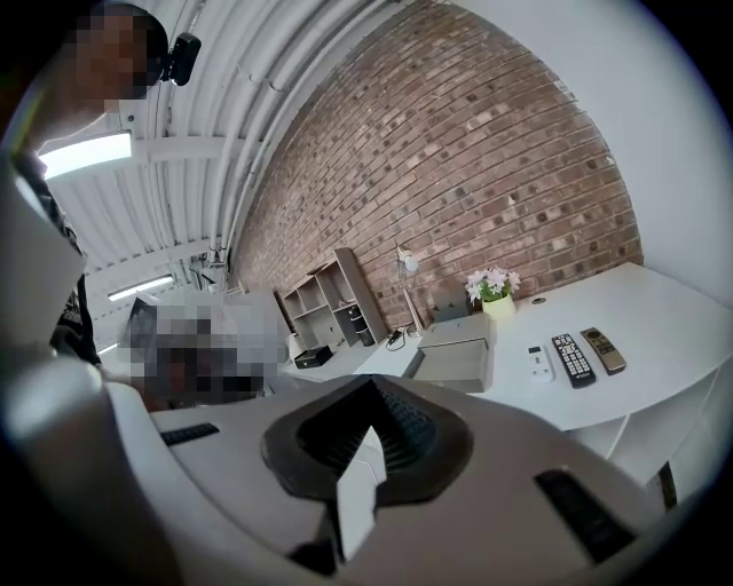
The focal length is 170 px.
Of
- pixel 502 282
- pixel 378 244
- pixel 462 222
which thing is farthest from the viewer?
pixel 378 244

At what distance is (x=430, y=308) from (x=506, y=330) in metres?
0.43

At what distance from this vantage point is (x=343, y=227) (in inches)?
41.58

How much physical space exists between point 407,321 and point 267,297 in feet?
5.16

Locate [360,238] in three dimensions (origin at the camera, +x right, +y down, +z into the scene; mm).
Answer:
(-67, -323, 1007)

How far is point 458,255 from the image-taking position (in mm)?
727

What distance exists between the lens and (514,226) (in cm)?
55.2

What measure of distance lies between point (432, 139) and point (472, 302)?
756mm

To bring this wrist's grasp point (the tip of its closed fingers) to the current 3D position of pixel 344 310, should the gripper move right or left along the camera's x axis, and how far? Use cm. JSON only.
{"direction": "left", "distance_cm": 18.1}

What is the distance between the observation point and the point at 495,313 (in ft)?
1.89

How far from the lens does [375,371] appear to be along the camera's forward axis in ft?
2.15

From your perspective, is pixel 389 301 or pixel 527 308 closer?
pixel 527 308

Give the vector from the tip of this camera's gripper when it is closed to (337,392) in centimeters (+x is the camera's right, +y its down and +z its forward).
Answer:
(-1.1, -0.1, -2.4)

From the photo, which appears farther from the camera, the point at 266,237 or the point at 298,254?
the point at 266,237

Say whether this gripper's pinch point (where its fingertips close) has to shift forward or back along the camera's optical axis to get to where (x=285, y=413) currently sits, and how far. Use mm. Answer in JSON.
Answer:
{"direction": "back", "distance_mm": 50}

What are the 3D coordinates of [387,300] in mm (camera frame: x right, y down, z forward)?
(98, 49, 1034)

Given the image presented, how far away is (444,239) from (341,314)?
78.7cm

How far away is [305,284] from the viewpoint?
1292 millimetres

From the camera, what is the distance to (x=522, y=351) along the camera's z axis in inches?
14.42

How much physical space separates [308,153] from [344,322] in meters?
1.26

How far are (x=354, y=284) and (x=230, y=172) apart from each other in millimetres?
1712

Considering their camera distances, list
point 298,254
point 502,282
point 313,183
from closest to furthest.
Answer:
point 502,282
point 313,183
point 298,254

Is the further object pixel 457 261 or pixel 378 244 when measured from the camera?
pixel 378 244

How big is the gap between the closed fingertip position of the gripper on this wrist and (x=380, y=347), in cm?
79.4

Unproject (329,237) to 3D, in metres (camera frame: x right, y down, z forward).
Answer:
(-0.292, -0.382, 1.152)

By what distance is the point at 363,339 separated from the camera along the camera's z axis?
1022 millimetres

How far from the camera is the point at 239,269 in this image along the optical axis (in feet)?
8.83
